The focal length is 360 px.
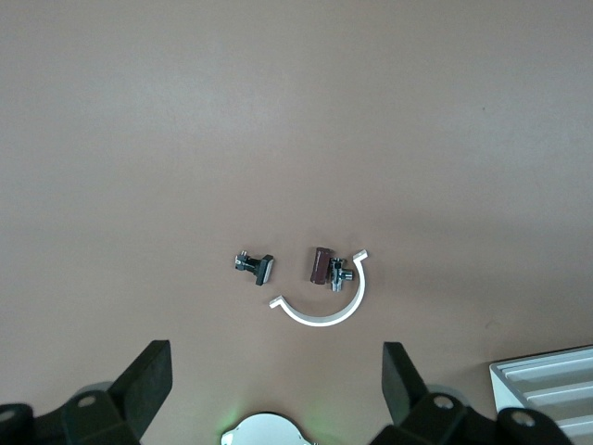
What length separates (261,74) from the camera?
23.19 inches

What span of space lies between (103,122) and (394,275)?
57.7 cm

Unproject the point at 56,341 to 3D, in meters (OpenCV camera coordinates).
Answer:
(-0.481, 0.228, 0.705)

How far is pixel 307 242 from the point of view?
0.643 m

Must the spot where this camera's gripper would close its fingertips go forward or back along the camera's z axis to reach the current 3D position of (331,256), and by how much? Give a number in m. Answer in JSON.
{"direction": "forward", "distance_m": 0.480}

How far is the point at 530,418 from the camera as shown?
0.319 feet

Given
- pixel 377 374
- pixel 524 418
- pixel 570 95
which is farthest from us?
pixel 377 374

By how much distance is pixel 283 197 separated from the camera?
629mm

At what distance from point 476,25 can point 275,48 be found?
1.047 feet

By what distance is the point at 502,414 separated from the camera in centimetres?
10.3

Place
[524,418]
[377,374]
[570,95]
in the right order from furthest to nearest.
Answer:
[377,374], [570,95], [524,418]

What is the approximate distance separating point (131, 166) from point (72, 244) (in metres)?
0.190

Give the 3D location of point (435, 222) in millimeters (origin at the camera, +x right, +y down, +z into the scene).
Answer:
(238, -6, 625)

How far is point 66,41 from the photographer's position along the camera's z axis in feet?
1.943

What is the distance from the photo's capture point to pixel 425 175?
609 mm

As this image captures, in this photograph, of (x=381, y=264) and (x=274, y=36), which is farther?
(x=381, y=264)

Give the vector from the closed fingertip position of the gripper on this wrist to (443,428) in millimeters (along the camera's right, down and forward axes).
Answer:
(49, -8, -69)

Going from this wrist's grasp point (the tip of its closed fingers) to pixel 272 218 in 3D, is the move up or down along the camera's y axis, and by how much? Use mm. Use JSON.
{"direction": "up", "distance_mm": 77}

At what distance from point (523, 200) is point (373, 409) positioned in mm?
477

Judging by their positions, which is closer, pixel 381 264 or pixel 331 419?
pixel 381 264

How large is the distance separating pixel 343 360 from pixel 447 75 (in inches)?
21.03

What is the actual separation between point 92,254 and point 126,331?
0.162 meters

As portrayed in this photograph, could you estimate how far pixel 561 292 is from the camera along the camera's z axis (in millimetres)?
640

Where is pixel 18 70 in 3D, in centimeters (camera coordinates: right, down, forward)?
(-47.8, -26.4, 60.5)

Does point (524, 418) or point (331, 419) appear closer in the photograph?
point (524, 418)

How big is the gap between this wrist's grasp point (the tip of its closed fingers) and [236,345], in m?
0.561

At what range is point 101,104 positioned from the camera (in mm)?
610
